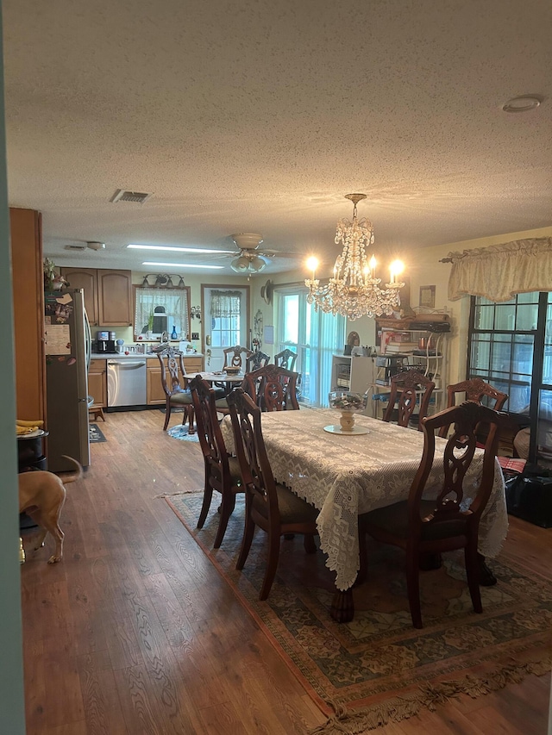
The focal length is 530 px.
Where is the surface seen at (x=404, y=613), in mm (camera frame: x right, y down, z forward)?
(636, 1222, 2611)

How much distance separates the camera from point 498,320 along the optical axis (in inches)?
190

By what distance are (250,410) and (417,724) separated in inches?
57.5

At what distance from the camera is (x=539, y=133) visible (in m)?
2.17

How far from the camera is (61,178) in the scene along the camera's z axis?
299 cm

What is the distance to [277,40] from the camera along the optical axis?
4.84 feet

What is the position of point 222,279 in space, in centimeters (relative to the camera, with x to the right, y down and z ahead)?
(-93, -151, 905)

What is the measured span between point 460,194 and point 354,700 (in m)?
2.74

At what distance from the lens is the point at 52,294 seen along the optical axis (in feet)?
15.4

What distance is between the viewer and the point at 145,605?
2643 millimetres

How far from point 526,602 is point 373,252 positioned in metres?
3.85

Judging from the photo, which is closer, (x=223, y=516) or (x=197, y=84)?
(x=197, y=84)

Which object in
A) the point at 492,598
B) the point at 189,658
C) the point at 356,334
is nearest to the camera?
the point at 189,658

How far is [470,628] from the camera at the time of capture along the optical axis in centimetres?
249

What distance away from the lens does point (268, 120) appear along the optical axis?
82.0 inches

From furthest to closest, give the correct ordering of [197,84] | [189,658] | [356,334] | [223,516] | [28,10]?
1. [356,334]
2. [223,516]
3. [189,658]
4. [197,84]
5. [28,10]

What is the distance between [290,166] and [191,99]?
901 millimetres

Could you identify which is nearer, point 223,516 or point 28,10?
point 28,10

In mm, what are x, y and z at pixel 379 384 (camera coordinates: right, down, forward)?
(1095, 182, 5535)

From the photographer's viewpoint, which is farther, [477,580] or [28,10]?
[477,580]

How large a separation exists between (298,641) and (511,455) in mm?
3047

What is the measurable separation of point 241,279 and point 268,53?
25.1ft

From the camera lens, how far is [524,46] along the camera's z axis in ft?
4.87
